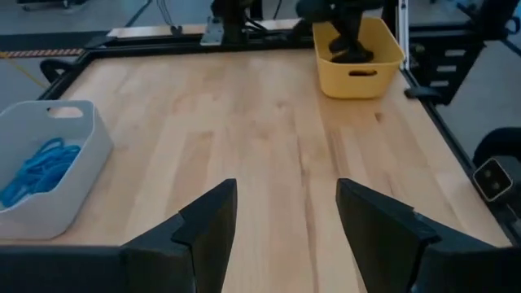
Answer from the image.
| wrist frame vert delta from the gripper axis to the yellow basket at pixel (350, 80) (cm) | up by 1.1 |
| tool tip to the yellow basket along axis (cm) | 37.4 |
| the yellow basket left/right from fingers (cm) | right by 14.1 |
